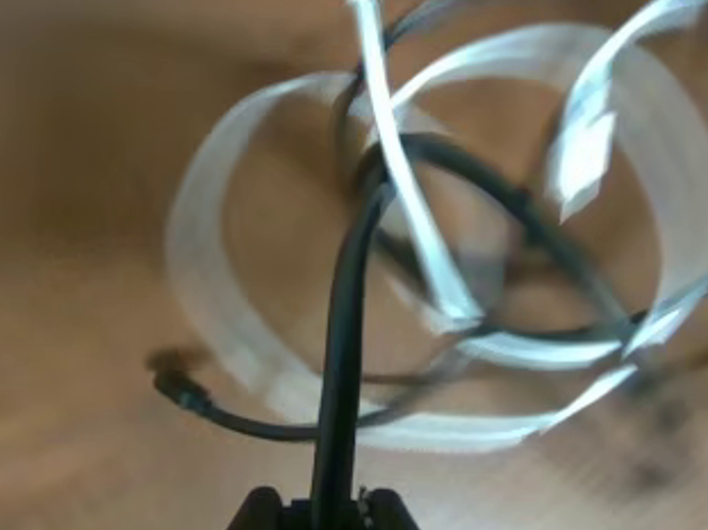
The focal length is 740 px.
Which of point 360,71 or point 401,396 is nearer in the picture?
point 401,396

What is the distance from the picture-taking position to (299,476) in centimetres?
26.0

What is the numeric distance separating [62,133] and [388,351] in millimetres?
147

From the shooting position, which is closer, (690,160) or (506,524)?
(506,524)

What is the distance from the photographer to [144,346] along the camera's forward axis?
26.4 cm

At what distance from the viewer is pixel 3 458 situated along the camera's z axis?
9.91 inches

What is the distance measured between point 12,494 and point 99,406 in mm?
42

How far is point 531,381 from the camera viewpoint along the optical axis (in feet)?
0.899

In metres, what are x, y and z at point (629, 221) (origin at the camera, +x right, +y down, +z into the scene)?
(0.106, -0.017, 0.289)

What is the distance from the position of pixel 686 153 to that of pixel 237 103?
177 millimetres

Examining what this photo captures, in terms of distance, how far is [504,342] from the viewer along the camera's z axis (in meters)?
0.276

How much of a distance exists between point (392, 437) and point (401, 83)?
136 mm

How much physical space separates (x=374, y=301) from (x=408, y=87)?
0.086 m

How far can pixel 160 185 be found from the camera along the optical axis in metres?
0.275

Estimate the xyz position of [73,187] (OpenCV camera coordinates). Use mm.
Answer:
(-105, -29, 272)

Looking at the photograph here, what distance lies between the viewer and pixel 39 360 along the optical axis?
259 millimetres

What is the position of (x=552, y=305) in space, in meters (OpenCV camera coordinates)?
(0.074, 0.015, 0.280)

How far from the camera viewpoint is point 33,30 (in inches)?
11.10

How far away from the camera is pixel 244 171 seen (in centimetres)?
27.9

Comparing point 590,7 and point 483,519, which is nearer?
point 483,519

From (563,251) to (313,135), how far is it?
0.105 meters

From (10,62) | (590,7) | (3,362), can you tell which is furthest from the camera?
(590,7)

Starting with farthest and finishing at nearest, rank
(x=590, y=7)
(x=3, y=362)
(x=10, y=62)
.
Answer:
(x=590, y=7), (x=10, y=62), (x=3, y=362)
